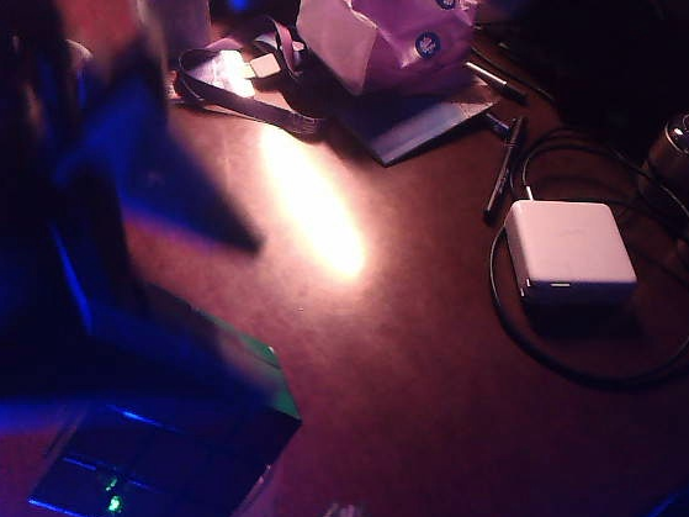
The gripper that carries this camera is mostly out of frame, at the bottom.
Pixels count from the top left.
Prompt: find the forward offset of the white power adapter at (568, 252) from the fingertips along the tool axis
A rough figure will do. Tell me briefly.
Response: That'd be 297 millimeters.

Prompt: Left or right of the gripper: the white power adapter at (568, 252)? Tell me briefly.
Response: The white power adapter at (568, 252)? right.

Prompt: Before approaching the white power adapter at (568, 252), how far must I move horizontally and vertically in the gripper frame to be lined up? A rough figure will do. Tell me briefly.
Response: It's 124 millimeters to the right and 102 millimeters down.

